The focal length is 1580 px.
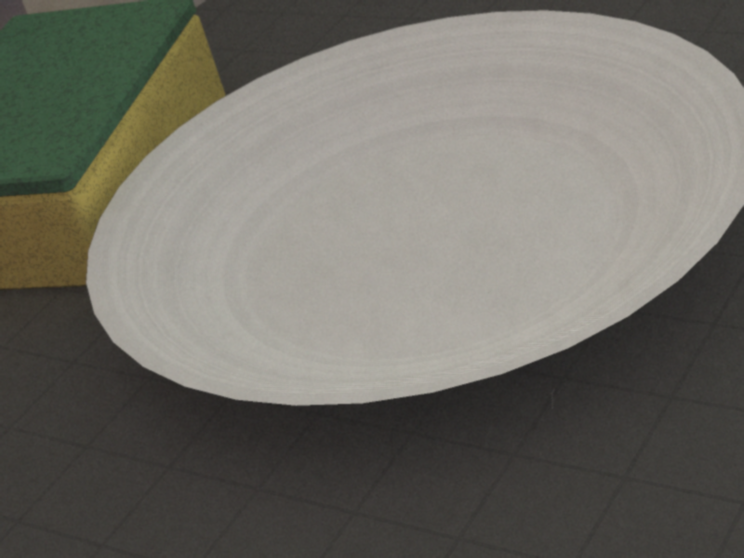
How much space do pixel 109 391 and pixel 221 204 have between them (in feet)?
0.239

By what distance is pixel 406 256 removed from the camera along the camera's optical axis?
433 millimetres

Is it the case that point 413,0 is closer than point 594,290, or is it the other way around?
point 594,290

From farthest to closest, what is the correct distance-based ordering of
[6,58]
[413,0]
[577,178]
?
[413,0] > [6,58] > [577,178]

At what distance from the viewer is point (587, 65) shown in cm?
46.9

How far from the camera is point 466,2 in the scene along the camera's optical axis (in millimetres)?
560

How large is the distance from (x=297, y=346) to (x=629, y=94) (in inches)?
4.89

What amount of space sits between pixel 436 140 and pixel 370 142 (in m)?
0.020

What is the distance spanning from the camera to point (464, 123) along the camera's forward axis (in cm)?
48.0

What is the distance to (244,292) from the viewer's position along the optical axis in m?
0.438

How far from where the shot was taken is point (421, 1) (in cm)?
57.0

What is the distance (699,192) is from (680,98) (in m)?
0.046

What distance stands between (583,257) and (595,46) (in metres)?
0.086

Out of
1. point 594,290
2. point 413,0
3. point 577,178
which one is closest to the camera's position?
point 594,290

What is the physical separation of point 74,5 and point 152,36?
0.079 metres

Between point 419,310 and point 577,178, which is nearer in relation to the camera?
point 419,310

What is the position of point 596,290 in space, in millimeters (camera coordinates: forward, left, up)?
(393, -56, -3)

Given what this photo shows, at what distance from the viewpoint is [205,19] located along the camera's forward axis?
0.603 metres

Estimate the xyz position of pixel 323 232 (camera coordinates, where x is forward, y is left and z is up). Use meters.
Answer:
(0.453, 0.014, 0.013)

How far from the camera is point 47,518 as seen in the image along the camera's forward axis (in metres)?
0.387

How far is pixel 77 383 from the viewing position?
43.0cm

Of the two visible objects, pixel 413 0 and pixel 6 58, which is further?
pixel 413 0

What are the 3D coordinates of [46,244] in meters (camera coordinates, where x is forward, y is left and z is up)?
(0.460, 0.095, 0.010)
